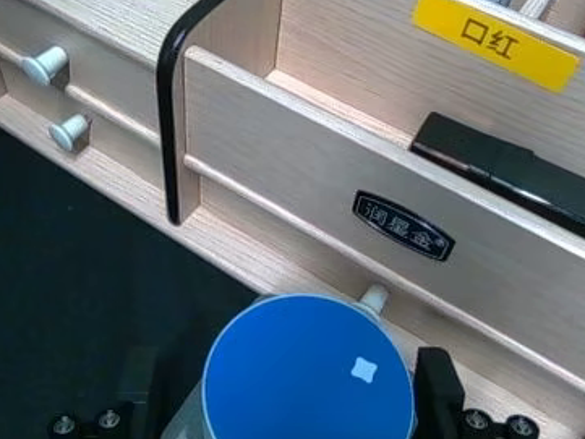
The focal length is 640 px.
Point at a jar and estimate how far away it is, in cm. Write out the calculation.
Position in the image: (310, 394)
Endpoints: (184, 402), (414, 395)
Span in the image = sqrt((414 - 184)^2 + (402 - 395)^2) = 230 px
Physical span: about 6.2 cm
Depth = focal length * physical span / span in the image = 640 * 6.2 / 230 = 17.3 cm
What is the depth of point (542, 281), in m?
0.162
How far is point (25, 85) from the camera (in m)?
0.270
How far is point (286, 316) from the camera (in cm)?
17.3
